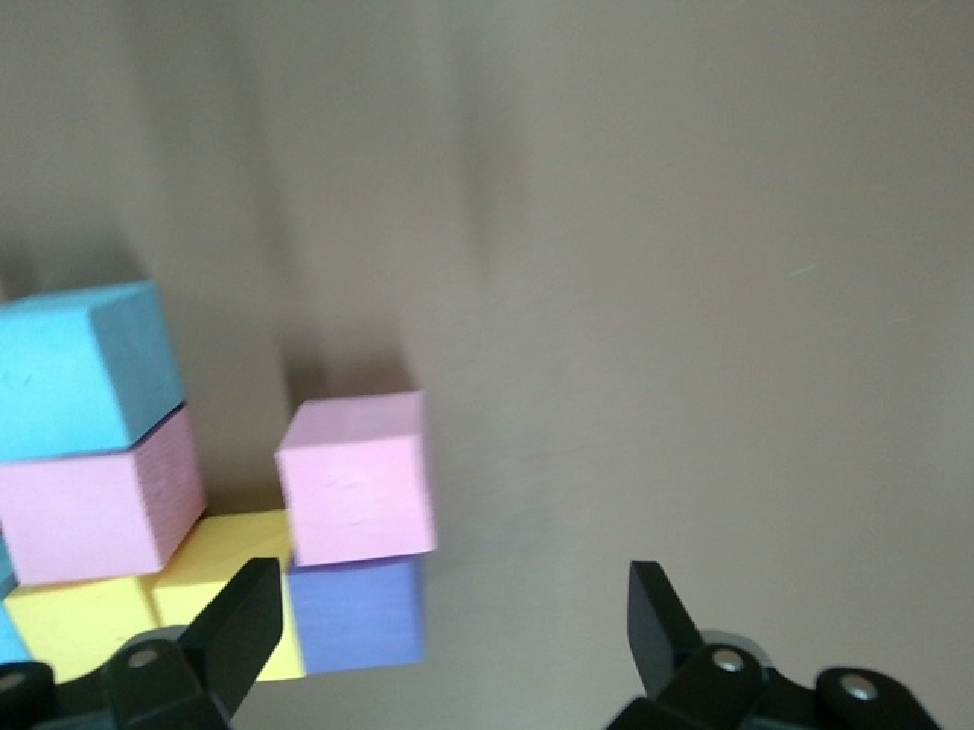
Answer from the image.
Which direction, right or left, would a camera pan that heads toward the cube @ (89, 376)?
Left.
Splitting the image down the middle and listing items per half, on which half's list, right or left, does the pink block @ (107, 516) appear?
Left.
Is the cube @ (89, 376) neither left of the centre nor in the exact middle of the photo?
No.
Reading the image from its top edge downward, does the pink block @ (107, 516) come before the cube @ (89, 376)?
No.
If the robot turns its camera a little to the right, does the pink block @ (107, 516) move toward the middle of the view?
No.
